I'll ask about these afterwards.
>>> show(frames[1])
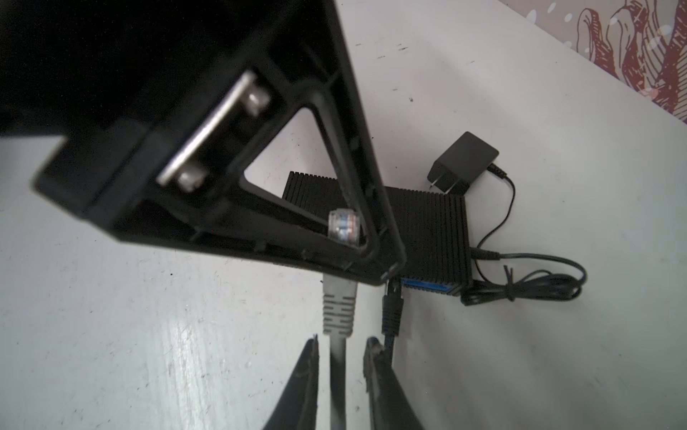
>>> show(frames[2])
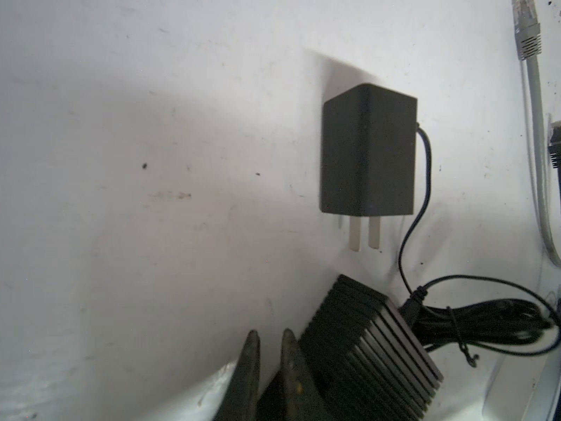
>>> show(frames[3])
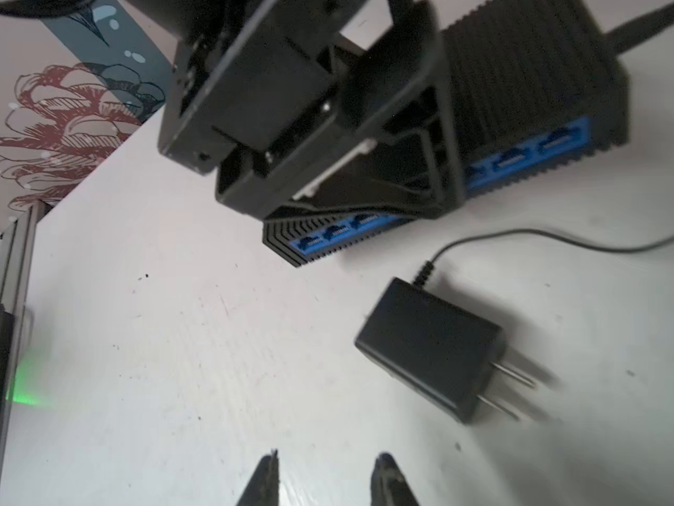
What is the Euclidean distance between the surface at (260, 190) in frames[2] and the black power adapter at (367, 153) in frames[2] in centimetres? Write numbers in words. four centimetres
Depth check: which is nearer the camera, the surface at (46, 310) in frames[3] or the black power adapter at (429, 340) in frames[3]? the black power adapter at (429, 340) in frames[3]
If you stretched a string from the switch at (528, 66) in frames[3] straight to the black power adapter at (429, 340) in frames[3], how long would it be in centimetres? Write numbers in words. nine centimetres
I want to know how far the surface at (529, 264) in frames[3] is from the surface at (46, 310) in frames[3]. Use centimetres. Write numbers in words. forty-one centimetres
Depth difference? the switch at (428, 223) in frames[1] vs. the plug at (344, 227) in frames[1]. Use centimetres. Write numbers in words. nine centimetres
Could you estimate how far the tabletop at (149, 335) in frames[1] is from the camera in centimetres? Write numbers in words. sixteen centimetres
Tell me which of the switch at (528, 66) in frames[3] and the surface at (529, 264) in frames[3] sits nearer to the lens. the switch at (528, 66) in frames[3]
